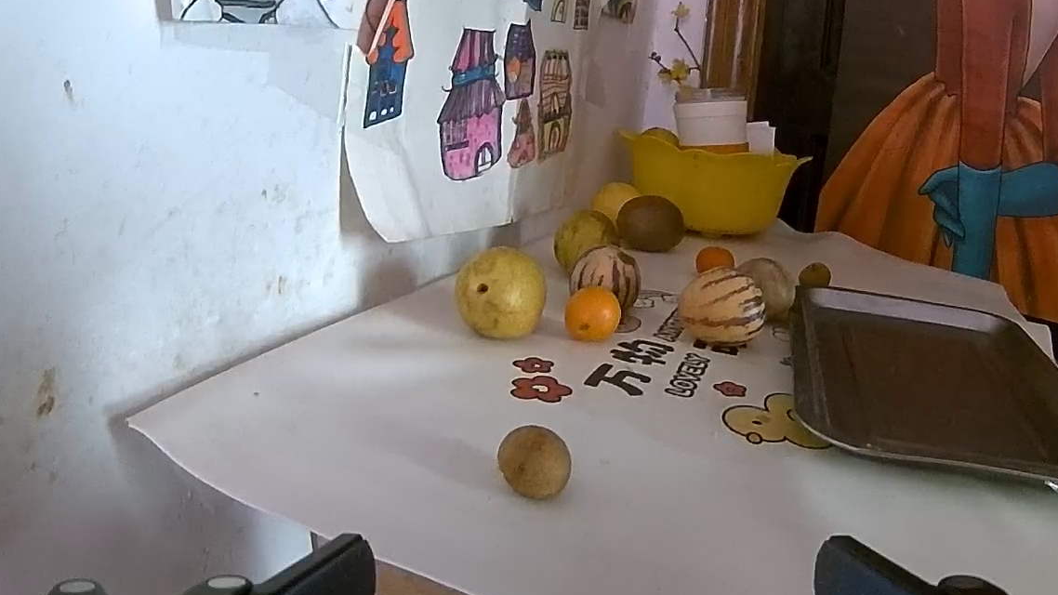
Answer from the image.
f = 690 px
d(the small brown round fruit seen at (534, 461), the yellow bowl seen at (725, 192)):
0.519 m
